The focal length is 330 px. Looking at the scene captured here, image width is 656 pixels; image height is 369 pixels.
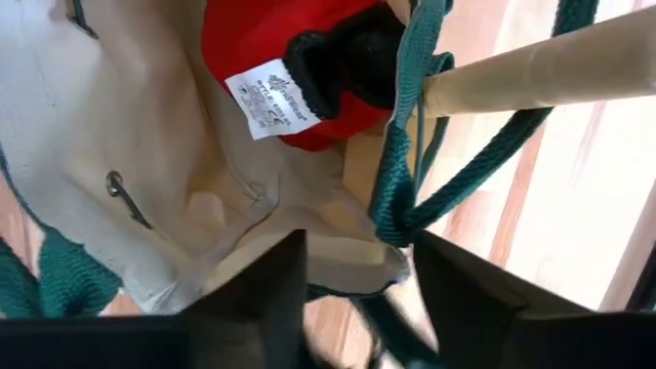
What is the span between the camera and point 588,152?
0.25 metres

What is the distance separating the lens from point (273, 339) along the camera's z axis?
0.209 feet

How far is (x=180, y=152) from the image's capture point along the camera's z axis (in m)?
0.17

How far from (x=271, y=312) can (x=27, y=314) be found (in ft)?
0.28

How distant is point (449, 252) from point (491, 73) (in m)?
0.05

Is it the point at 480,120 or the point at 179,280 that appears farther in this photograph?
the point at 480,120

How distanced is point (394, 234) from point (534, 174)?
20.4cm

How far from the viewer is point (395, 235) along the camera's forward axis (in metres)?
0.11

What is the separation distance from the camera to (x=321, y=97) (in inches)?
3.89

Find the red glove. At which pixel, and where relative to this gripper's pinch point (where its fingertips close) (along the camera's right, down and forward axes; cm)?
(277, 51), offset (-2.7, -5.6, -1.5)

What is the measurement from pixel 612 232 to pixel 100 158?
358 millimetres

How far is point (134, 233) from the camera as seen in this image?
11.6 cm

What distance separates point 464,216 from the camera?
10.31 inches

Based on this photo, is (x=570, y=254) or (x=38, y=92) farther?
(x=570, y=254)

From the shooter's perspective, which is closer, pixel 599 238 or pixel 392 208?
pixel 392 208

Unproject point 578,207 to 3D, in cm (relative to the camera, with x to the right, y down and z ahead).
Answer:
(19.8, 2.0, 26.6)

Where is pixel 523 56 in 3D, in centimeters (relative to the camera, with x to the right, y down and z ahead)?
(4.8, -3.2, 8.4)

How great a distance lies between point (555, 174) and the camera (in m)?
0.26
